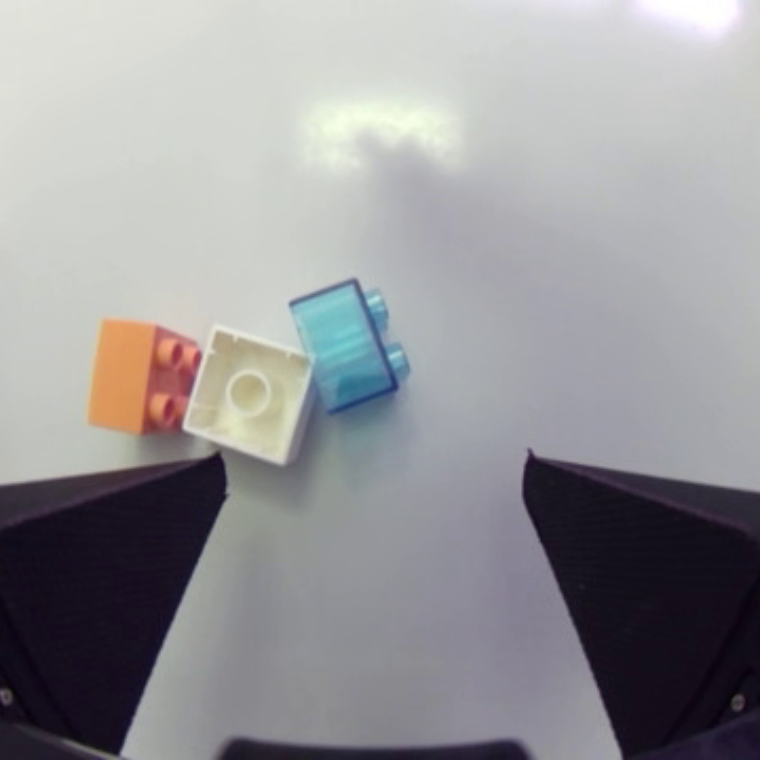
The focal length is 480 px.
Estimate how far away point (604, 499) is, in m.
0.069
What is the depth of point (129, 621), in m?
0.060
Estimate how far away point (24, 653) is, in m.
0.036
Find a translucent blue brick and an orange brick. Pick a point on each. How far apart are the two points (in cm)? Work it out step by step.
Translucent blue brick: at (362, 368), depth: about 12.1 cm
Orange brick: at (146, 366), depth: about 12.2 cm
Gap across the image: about 6.0 cm
Depth gap = 12.2 - 12.1 = 0.1 cm
Total distance = sqrt(gap across the image^2 + depth gap^2) = sqrt(6.0^2 + 0.1^2) = 6.0 cm
